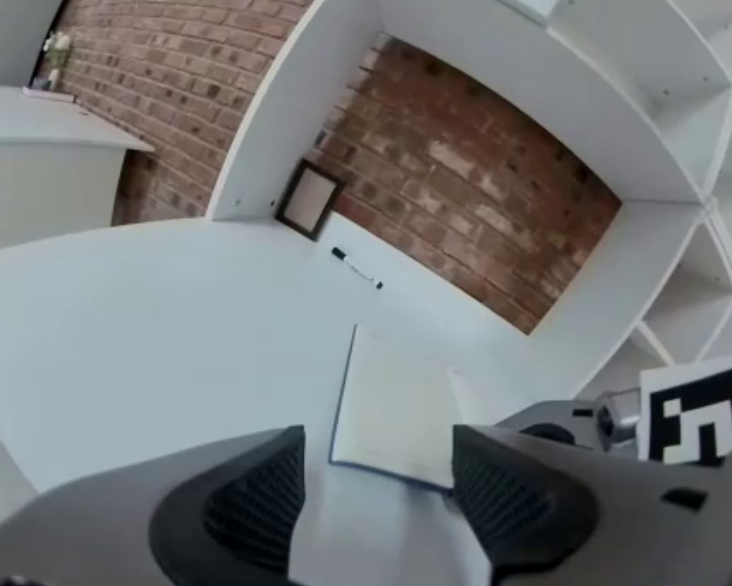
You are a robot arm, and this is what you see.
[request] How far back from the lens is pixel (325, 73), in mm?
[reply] 396 millimetres, roughly.
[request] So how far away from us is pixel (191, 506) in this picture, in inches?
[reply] Estimated at 1.6 inches.
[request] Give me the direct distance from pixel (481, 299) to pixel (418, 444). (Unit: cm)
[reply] Somewhere around 53.6 centimetres.
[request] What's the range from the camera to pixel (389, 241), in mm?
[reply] Pixel (389, 241) sits about 654 millimetres away.
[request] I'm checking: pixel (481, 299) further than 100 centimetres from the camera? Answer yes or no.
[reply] no
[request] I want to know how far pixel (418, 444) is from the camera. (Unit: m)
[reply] It's roughly 0.211 metres from the lens.
